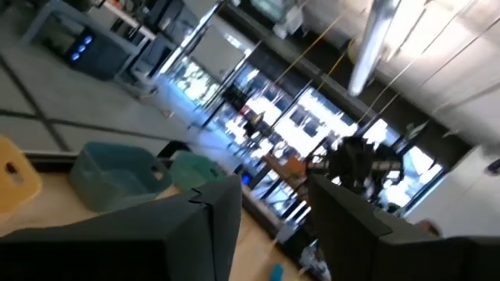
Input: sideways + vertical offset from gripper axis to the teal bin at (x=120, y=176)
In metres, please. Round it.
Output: Move 0.25 metres to the left and 0.16 metres down.
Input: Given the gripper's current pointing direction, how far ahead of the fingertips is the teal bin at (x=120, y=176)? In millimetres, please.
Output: Estimated 319 millimetres.
